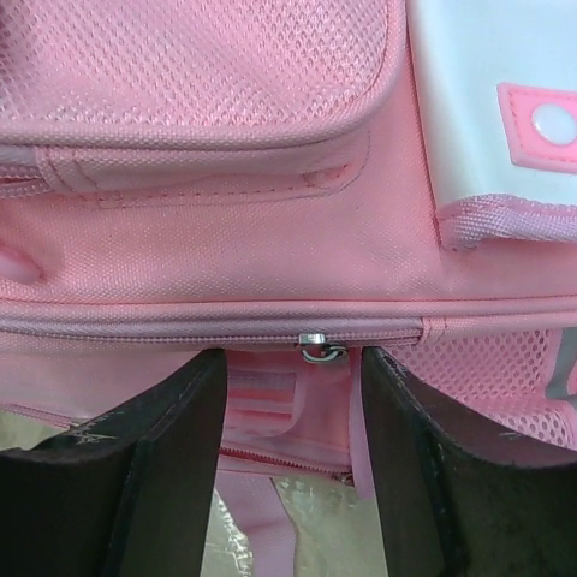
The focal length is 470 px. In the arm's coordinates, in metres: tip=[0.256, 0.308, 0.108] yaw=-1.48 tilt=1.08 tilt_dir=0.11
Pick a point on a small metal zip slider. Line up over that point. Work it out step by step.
Small metal zip slider: pixel (319, 351)
Going straight down, the gripper lands at: (291, 352)
Error right in the image ~ 0.009 m
Error up in the image ~ -0.002 m
Image right, in the arm's axes = (cos(yaw), sin(yaw)) = (cos(-1.48), sin(-1.48)) = (0.091, -0.996)
Image up, in the arm's axes = (-sin(yaw), cos(yaw)) = (0.996, 0.091)
Move = error right * image right + error up * image up = 0.009 * (0.091, -0.996) + (-0.002) * (0.996, 0.091) = (-0.001, -0.009) m
Goal = tip + move = (0.256, 0.308) + (-0.001, -0.009) = (0.255, 0.299) m
Length of the move = sqrt((-0.001)**2 + (-0.009)**2) = 0.009 m
Lined up already (within 0.02 m)? 0.009 < 0.02, so yes
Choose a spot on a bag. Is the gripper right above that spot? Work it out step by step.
Bag: pixel (146, 183)
Going straight down, the gripper lands at: (291, 352)
Error right in the image ~ -0.030 m
Error up in the image ~ 0.034 m
Image right, in the arm's axes = (cos(yaw), sin(yaw)) = (cos(-1.48), sin(-1.48)) = (0.091, -0.996)
Image up, in the arm's axes = (-sin(yaw), cos(yaw)) = (0.996, 0.091)
Move = error right * image right + error up * image up = -0.030 * (0.091, -0.996) + 0.034 * (0.996, 0.091) = (0.031, 0.033) m
Goal = tip + move = (0.256, 0.308) + (0.031, 0.033) = (0.287, 0.341) m
Length of the move = sqrt(0.031**2 + 0.033**2) = 0.045 m
Lined up (within 0.02 m)? 0.045 >= 0.02, so no
